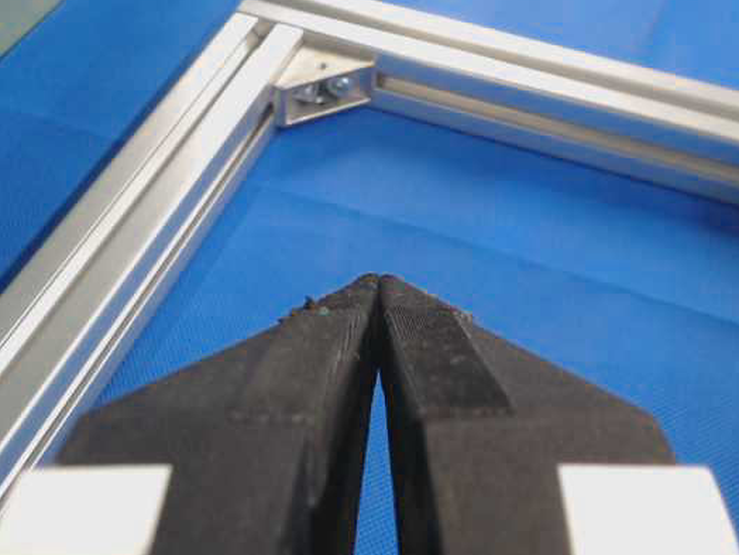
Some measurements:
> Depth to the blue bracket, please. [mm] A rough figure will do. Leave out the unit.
Not visible
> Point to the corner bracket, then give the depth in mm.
<319, 86>, 331 mm
